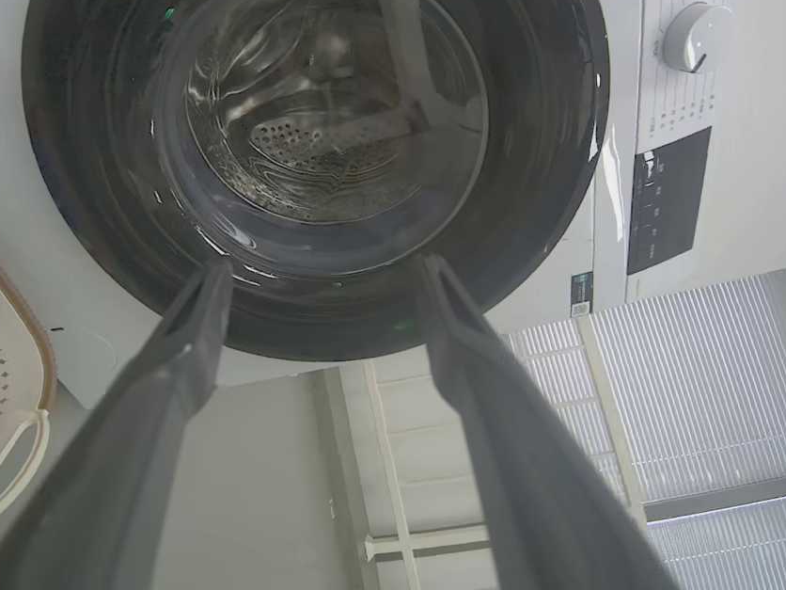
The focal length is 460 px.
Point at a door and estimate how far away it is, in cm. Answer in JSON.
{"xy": [102, 148], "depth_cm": 40.7}
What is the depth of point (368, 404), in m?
2.01
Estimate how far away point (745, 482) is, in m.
1.73
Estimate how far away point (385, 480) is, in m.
1.93
